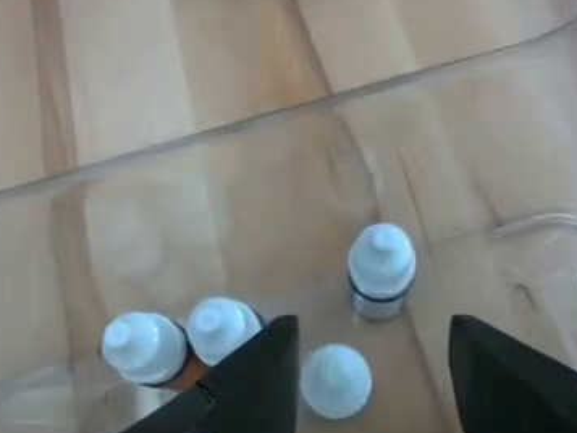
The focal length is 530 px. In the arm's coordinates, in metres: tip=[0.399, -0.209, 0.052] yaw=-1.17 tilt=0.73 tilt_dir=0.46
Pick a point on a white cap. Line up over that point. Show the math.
White cap: pixel (335, 370)
Spot straight below the gripper: (378, 381)
Offset right in the picture ≈ -0.011 m
Offset up in the picture ≈ -0.003 m
Picture right, in the arm's axes = (cos(yaw), sin(yaw)) = (cos(-1.17), sin(-1.17)) = (0.390, -0.921)
Picture up, in the arm's axes = (-sin(yaw), cos(yaw)) = (0.921, 0.390)
Move = offset right · picture right + offset up · picture up = -0.011 · (0.390, -0.921) + (-0.003) · (0.921, 0.390) = (-0.007, 0.009) m
Goal = tip + move = (0.399, -0.209) + (-0.007, 0.009) = (0.392, -0.200) m
Distance to move = √((-0.007)² + 0.009²) = 0.011 m
Lined up to begin with (within 0.02 m)? 0.011 < 0.02, so yes
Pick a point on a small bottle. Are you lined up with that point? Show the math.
Small bottle: pixel (382, 257)
Spot straight below the gripper: (378, 381)
Offset right in the picture ≈ 0.001 m
Offset up in the picture ≈ 0.025 m
Picture right, in the arm's axes = (cos(yaw), sin(yaw)) = (cos(-1.17), sin(-1.17)) = (0.390, -0.921)
Picture up, in the arm's axes = (-sin(yaw), cos(yaw)) = (0.921, 0.390)
Move = offset right · picture right + offset up · picture up = 0.001 · (0.390, -0.921) + 0.025 · (0.921, 0.390) = (0.023, 0.009) m
Goal = tip + move = (0.399, -0.209) + (0.023, 0.009) = (0.422, -0.200) m
Distance to move = √(0.023² + 0.009²) = 0.025 m
Lined up (within 0.02 m)? 0.025 ≥ 0.02, so no
